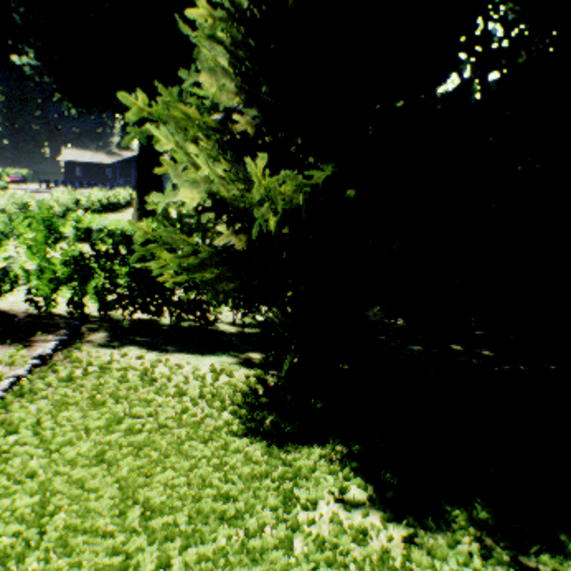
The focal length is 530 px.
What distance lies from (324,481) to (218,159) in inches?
133

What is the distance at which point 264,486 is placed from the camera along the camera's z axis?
4.40 m

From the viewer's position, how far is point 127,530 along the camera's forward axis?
12.3 ft

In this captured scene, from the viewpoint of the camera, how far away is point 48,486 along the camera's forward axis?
423 cm

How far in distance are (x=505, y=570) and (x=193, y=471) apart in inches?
99.8

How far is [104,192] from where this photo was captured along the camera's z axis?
122ft

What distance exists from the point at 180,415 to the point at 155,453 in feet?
2.58

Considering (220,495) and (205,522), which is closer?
(205,522)

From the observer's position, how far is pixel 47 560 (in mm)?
3397

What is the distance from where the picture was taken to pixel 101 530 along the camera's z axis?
3.75m

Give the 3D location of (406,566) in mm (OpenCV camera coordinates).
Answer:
(831, 1934, 3568)

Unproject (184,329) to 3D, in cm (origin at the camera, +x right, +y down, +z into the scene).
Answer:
(-176, 78, 918)

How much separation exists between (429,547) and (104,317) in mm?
7356

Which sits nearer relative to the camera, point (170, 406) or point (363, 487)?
point (363, 487)

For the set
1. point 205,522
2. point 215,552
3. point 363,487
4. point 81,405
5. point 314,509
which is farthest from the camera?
point 81,405

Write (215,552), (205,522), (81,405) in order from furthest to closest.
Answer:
(81,405) > (205,522) > (215,552)

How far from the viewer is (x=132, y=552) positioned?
3559mm

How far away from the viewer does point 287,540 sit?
3776mm

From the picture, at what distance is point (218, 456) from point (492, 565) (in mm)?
2431

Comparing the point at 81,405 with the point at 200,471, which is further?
the point at 81,405

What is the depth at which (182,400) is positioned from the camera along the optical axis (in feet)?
19.8

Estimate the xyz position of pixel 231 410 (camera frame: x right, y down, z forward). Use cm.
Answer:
(-60, 140, 586)

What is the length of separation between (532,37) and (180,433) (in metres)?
6.55
